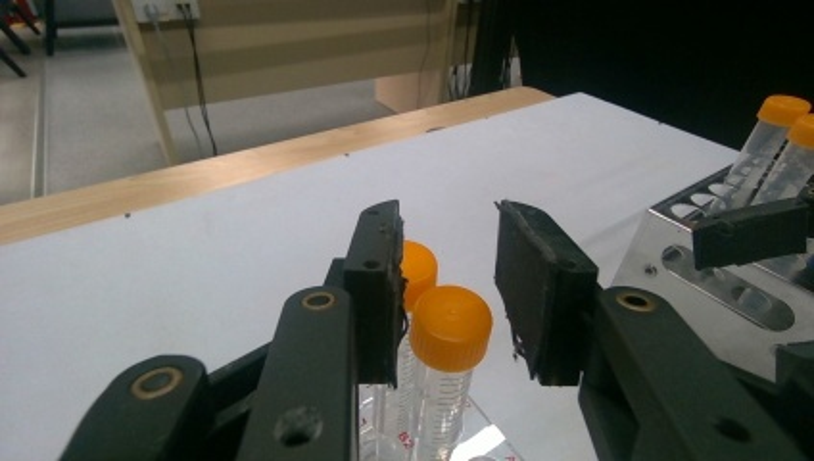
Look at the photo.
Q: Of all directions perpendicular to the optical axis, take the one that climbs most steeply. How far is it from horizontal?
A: about 53°
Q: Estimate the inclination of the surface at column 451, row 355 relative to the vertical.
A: about 11°
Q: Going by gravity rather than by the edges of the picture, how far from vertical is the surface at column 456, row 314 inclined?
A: about 86°
